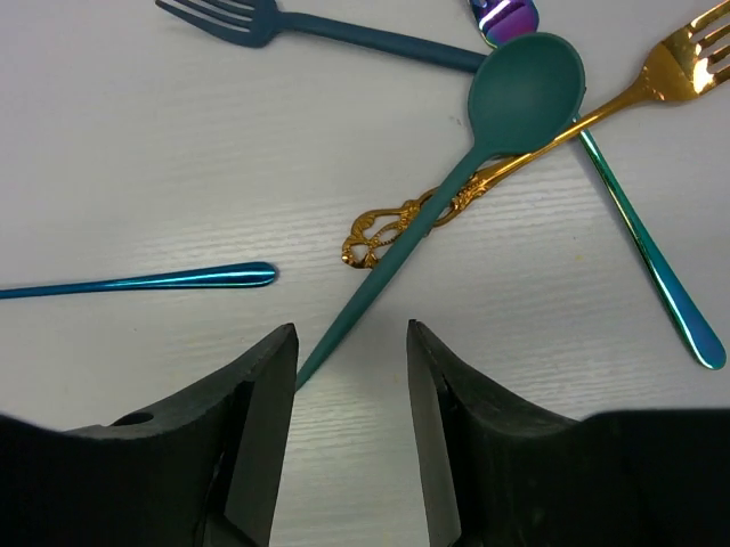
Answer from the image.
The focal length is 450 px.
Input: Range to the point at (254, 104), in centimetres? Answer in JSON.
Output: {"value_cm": 19.8}
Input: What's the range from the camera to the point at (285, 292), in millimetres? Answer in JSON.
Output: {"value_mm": 199}
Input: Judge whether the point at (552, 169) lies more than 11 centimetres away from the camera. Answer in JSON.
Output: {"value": true}
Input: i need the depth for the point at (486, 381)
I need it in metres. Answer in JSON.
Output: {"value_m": 0.096}
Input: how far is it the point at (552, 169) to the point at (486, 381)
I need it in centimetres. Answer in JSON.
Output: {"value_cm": 12.6}
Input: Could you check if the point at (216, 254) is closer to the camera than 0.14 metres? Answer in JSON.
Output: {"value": false}
